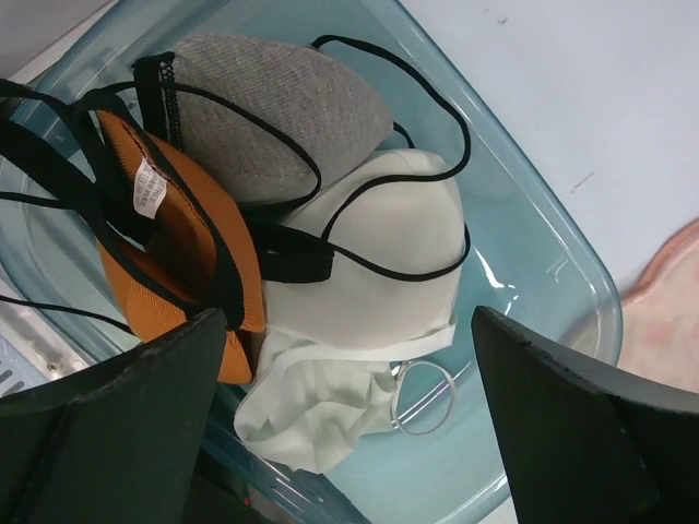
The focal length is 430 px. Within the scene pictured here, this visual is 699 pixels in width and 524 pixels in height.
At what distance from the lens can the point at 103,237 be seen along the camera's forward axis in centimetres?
21.4

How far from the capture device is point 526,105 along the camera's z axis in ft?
1.061

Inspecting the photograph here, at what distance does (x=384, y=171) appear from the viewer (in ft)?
0.949

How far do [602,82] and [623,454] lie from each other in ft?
1.142

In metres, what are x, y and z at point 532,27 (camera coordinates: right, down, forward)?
(0.136, -0.174, 0.315)

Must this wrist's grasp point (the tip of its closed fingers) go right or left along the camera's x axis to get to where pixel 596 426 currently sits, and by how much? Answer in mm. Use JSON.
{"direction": "right", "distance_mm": 45}

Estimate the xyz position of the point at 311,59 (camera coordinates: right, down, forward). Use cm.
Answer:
(-1.9, -9.8, 20.6)

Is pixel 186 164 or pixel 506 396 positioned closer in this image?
pixel 506 396

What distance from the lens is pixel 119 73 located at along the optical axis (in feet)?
0.947

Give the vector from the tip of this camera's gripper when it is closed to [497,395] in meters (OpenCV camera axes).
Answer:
(0.045, 0.022, -0.024)

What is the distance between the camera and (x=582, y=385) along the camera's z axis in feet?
0.260

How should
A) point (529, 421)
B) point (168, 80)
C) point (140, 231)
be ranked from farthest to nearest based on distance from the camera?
point (140, 231) → point (168, 80) → point (529, 421)

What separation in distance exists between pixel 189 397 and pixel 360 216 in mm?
189

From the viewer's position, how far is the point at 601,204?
345 mm

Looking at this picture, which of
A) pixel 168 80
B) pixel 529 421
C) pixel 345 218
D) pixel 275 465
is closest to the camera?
pixel 529 421

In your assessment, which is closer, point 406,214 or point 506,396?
point 506,396

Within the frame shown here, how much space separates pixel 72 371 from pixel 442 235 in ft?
0.930

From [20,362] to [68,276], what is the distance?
72 millimetres

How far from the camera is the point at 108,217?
0.789 ft

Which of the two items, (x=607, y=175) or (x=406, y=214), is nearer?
(x=406, y=214)

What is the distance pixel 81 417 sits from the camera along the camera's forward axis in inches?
2.74

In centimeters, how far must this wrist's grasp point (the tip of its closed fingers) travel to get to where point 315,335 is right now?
11.5

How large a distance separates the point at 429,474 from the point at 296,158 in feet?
0.955

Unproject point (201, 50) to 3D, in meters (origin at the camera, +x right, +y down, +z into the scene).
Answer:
(-0.067, -0.094, 0.190)

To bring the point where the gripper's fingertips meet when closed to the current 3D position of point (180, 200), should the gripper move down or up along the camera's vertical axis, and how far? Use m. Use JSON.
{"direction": "up", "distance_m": 0.044}

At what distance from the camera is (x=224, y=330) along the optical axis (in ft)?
0.482

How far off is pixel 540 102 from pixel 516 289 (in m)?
0.148
